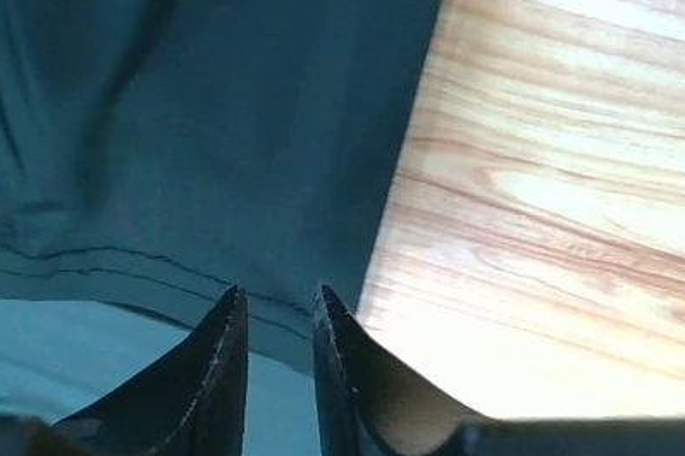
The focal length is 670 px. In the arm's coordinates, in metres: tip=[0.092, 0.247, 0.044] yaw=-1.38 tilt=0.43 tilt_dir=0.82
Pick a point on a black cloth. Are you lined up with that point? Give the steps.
Black cloth: pixel (83, 54)
Spot straight below the gripper: (311, 239)
Gap right in the image ≈ -0.054 m
Gap up in the image ≈ 0.048 m
Image right, in the arm's axes = (cos(yaw), sin(yaw)) = (cos(-1.38), sin(-1.38)) = (0.190, -0.982)
Image up, in the arm's axes = (-sin(yaw), cos(yaw)) = (0.982, 0.190)
Move = gap right × image right + gap up × image up = -0.054 × (0.190, -0.982) + 0.048 × (0.982, 0.190) = (0.037, 0.062) m
Target = tip + move = (0.092, 0.247) + (0.037, 0.062) = (0.129, 0.309) m
Length of the move = √(0.037² + 0.062²) = 0.072 m
Lined up (within 0.02 m)? 0.072 ≥ 0.02, so no
